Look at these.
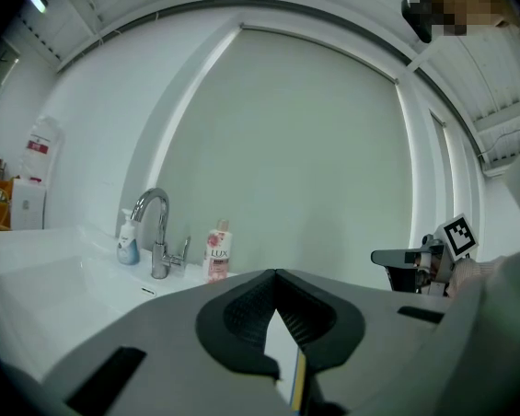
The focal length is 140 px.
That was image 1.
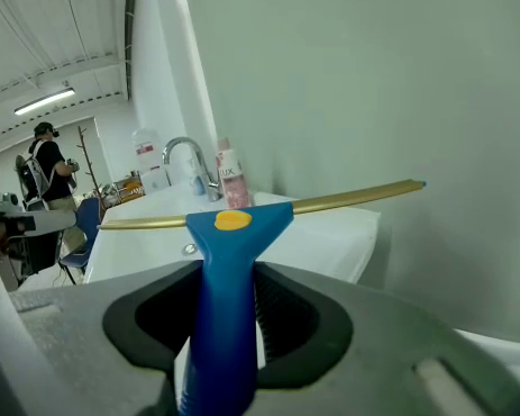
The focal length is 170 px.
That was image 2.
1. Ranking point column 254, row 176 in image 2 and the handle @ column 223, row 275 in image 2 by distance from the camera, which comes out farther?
Point column 254, row 176 in image 2
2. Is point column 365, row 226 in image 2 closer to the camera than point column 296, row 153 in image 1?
Yes
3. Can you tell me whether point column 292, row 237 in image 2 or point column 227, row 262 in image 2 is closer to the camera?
Point column 227, row 262 in image 2
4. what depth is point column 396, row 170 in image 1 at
24.2 in
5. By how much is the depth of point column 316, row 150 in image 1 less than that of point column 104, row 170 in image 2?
102.8 in
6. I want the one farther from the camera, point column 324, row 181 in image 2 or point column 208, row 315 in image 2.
Point column 324, row 181 in image 2
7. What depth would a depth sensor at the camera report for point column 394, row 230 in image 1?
23.3 in
